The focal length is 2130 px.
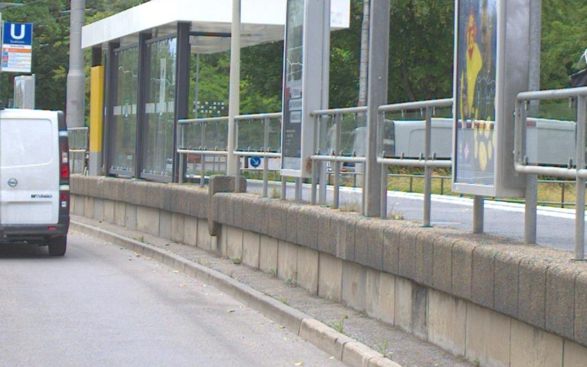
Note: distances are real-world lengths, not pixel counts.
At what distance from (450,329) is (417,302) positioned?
46.9 inches

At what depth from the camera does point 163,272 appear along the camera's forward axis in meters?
25.5

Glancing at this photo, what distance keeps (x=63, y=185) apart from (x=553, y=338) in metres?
16.4

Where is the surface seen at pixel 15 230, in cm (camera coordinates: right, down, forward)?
(-350, 58, 2672)

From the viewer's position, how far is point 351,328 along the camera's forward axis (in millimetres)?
16282

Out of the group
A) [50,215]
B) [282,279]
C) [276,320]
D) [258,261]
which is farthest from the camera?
[50,215]

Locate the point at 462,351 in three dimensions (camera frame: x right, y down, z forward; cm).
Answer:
(109, 108, 1387)

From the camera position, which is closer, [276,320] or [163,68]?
[276,320]

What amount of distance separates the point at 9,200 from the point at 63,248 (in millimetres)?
1187

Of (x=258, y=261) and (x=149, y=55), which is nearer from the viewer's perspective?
(x=258, y=261)

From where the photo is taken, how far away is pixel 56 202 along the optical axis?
26.8 metres

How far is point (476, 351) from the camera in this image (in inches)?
531

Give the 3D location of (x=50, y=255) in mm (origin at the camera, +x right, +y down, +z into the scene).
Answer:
(-3259, 964, 28447)

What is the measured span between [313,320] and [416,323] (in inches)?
70.2

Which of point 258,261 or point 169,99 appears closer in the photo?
point 258,261

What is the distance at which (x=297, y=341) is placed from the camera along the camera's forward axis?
16.8 m

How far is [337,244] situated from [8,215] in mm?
9062

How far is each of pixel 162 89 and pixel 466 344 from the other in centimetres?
2036

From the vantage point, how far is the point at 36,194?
26.8 metres

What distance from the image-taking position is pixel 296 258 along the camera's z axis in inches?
850

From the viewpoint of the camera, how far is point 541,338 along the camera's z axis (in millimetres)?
11805

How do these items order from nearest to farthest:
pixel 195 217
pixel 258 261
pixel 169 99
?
1. pixel 258 261
2. pixel 195 217
3. pixel 169 99

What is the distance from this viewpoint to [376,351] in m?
14.6
